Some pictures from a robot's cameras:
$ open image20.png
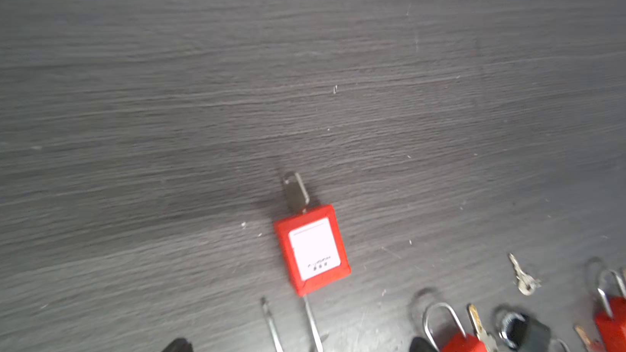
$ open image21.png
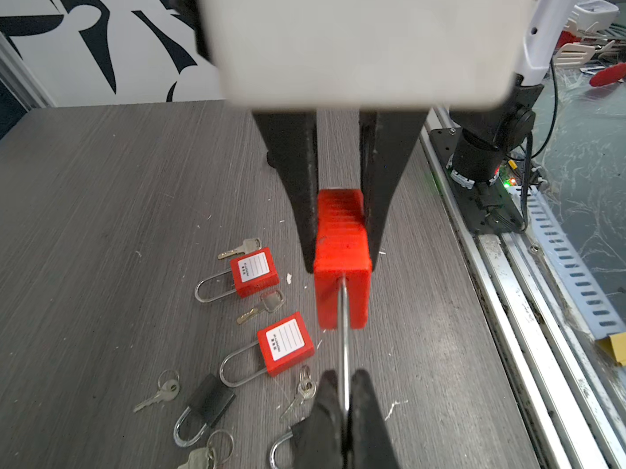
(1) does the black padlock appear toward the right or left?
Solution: Left
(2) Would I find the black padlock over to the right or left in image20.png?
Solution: Right
